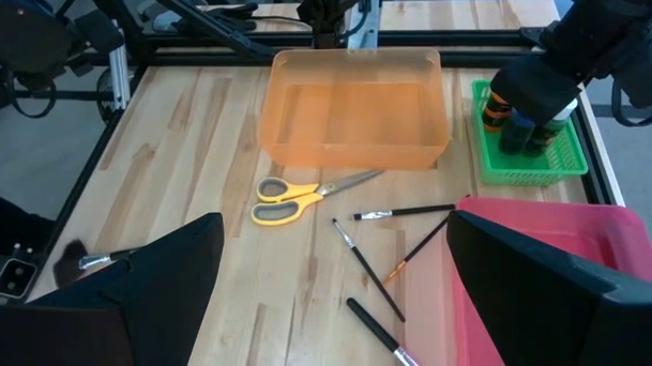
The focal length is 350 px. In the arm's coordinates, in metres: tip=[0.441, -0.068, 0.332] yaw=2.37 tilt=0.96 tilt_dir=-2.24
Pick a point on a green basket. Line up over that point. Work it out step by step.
Green basket: pixel (525, 174)
Going straight down, the gripper lands at: (365, 355)
Gap right in the picture ≈ 0.212 m
Gap up in the picture ≈ 0.188 m
Picture right, in the arm's axes = (cos(yaw), sin(yaw)) = (cos(2.37), sin(2.37)) = (-0.717, 0.697)
Picture up, in the arm's axes = (-sin(yaw), cos(yaw)) = (-0.697, -0.717)
Move = gap right · picture right + gap up · picture up = 0.212 · (-0.717, 0.697) + 0.188 · (-0.697, -0.717) = (-0.283, 0.013) m
Target = tip + move = (0.441, -0.068) + (-0.283, 0.013) = (0.158, -0.055) m
Length of the move = √((-0.283)² + 0.013²) = 0.283 m
Lined up before moving (within 0.02 m)? 0.283 ≥ 0.02, so no
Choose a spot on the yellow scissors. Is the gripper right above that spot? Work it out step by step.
Yellow scissors: pixel (285, 198)
Going straight down, the gripper lands at: (365, 355)
Gap right in the picture ≈ -0.094 m
Gap up in the picture ≈ 0.197 m
Picture right, in the arm's axes = (cos(yaw), sin(yaw)) = (cos(2.37), sin(2.37)) = (-0.717, 0.697)
Picture up, in the arm's axes = (-sin(yaw), cos(yaw)) = (-0.697, -0.717)
Move = gap right · picture right + gap up · picture up = -0.094 · (-0.717, 0.697) + 0.197 · (-0.697, -0.717) = (-0.070, -0.207) m
Target = tip + move = (0.441, -0.068) + (-0.070, -0.207) = (0.371, -0.275) m
Length of the move = √((-0.070)² + (-0.207)²) = 0.219 m
Lined up (within 0.02 m)? 0.219 ≥ 0.02, so no
